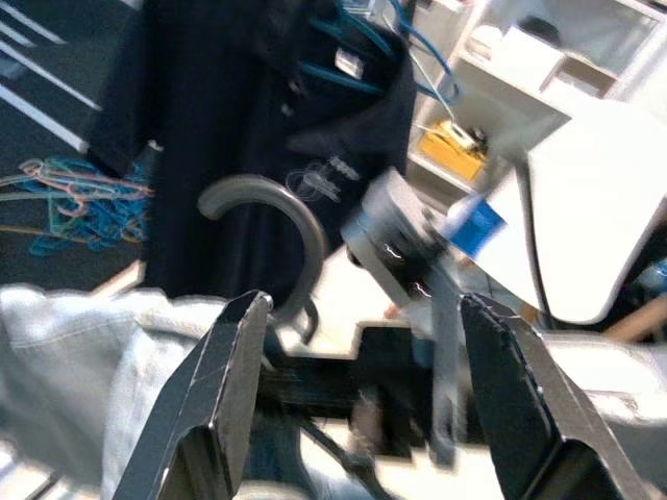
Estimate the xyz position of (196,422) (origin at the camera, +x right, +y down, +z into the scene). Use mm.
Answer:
(-22, 28, 66)

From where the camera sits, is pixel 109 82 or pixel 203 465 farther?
pixel 109 82

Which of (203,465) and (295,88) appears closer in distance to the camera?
(203,465)

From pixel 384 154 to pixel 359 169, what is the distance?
3.9 centimetres

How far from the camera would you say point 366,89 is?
0.529 meters

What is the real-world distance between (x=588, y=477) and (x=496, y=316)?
0.034 m

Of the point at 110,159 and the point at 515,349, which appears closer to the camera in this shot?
the point at 515,349

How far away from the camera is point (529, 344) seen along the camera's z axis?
80 millimetres

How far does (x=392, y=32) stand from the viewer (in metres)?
0.510

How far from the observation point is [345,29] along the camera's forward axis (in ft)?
1.590

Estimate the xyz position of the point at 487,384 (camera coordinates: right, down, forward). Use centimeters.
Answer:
(3.3, 3.0, 9.3)

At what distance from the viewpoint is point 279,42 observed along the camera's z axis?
0.461 m

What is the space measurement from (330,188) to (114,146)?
280mm

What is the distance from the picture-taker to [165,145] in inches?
20.80

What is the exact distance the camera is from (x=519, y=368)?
0.079 m

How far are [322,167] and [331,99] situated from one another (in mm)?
90

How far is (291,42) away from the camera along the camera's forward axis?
0.463 m

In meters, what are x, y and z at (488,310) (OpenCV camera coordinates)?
(0.034, 0.015, 0.096)

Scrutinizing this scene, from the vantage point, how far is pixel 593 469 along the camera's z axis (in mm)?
64

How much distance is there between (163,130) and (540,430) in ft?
1.798
